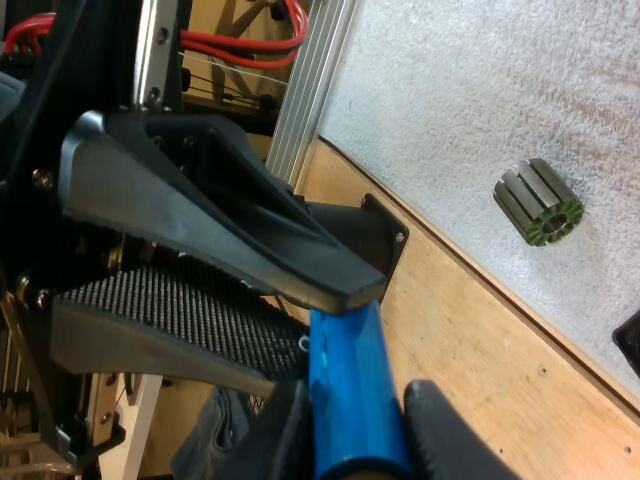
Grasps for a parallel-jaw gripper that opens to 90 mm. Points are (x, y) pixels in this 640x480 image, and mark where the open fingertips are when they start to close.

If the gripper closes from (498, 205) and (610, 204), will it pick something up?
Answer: Yes

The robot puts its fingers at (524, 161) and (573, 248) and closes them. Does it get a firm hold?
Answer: Yes

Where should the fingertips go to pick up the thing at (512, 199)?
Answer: [[518, 249], [582, 149]]

